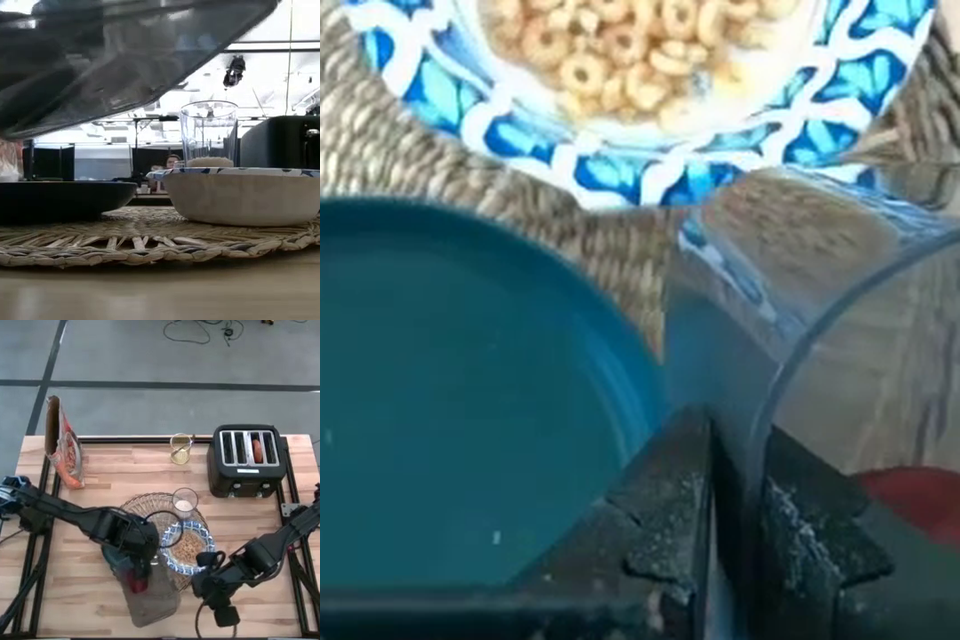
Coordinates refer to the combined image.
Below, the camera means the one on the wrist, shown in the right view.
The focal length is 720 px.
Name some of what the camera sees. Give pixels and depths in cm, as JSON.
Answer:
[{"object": "glazed blue-and-white bowl", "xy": [644, 36], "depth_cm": 23.4}]

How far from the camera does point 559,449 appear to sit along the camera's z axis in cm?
23.8

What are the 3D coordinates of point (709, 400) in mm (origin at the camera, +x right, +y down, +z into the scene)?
(10, 12, 107)

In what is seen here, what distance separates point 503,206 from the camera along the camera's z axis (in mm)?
245

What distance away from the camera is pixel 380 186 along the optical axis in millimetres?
241

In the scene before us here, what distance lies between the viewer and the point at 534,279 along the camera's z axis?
221 millimetres

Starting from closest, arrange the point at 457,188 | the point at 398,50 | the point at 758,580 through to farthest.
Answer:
the point at 758,580, the point at 398,50, the point at 457,188

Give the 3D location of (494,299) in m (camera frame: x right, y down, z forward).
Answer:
(-0.045, -0.006, 0.228)

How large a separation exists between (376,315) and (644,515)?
0.178 meters

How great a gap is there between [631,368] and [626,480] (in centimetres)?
14.4

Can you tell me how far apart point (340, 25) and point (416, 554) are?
175 mm

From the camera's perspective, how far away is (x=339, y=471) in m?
0.230

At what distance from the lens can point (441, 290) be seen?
0.227 metres

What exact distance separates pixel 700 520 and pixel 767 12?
0.222 metres

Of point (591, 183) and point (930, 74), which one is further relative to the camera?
point (930, 74)

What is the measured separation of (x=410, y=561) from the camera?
0.769ft

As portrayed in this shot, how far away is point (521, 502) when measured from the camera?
9.37 inches
